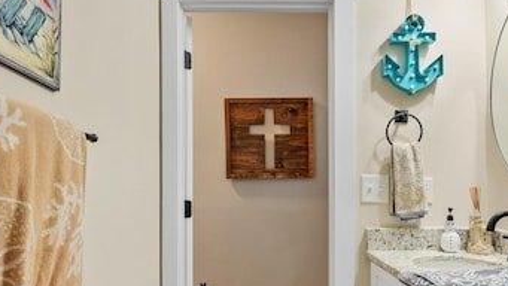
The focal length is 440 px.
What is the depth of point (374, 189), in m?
1.929
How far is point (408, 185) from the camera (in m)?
1.844
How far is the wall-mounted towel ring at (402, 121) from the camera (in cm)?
192.9
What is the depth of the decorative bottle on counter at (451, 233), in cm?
182.4
